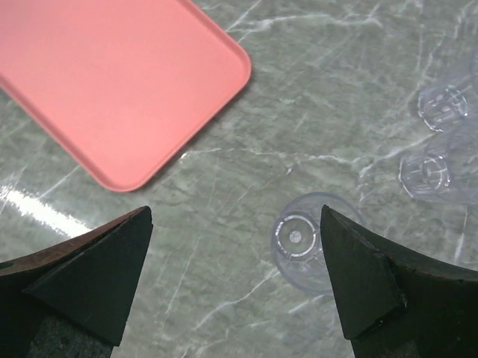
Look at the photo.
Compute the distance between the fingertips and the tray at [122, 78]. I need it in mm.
The gap between the jaw tips and the tray at [122, 78] is about 266 mm.
